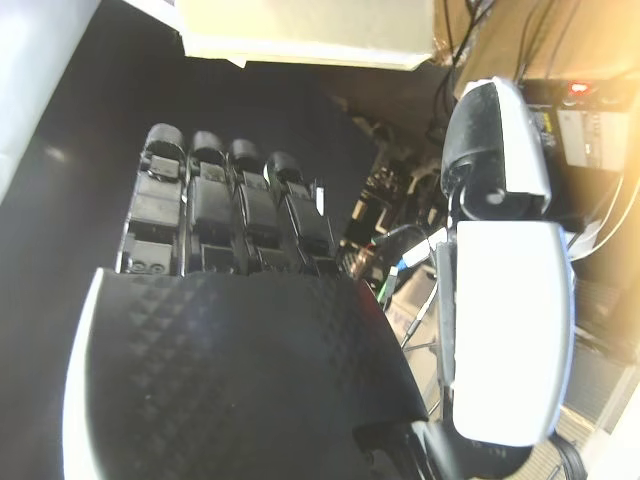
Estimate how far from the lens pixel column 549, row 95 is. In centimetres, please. Roughly 53.1 cm.
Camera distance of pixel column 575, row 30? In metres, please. Roughly 0.493 m.
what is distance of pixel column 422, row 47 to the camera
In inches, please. Roughly 8.9 in.
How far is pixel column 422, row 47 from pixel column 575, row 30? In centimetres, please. Roughly 46.4 cm.
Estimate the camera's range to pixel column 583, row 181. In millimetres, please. Roughly 671 mm.
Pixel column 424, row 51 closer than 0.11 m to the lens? No.
